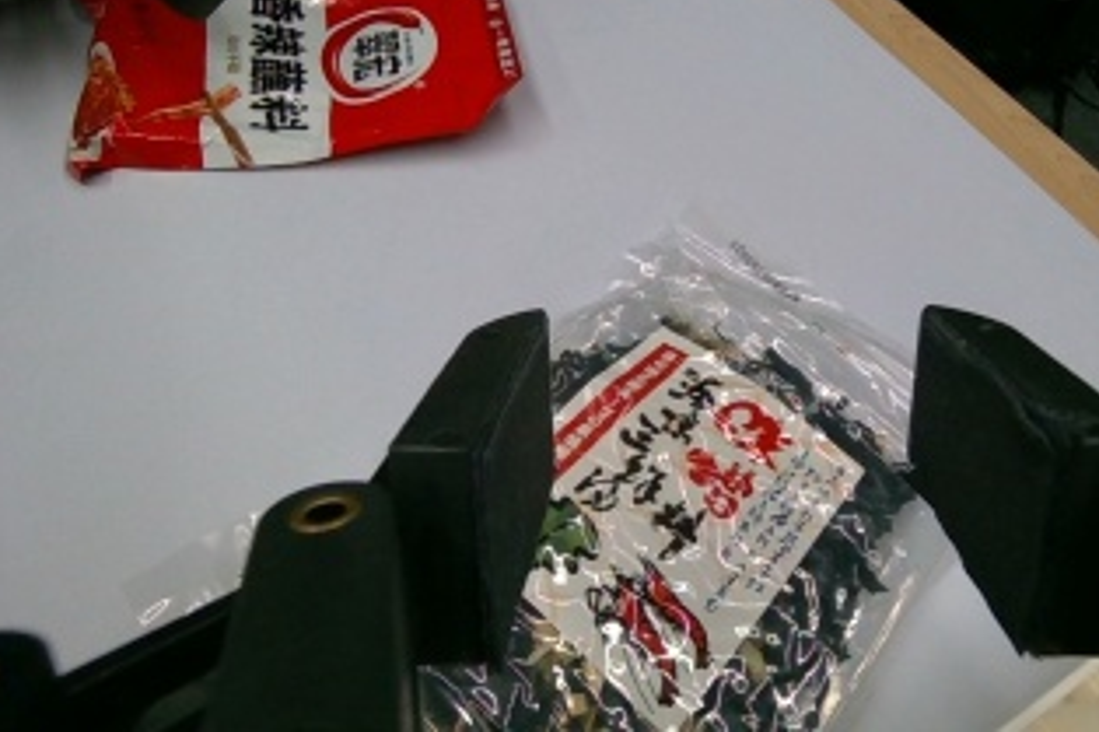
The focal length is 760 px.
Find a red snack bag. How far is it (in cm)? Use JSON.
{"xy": [351, 68], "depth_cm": 41.0}
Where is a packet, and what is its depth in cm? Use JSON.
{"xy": [743, 544], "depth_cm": 26.2}
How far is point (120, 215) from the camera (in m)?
0.34
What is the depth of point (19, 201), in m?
0.34
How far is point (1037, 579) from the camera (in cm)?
7.2
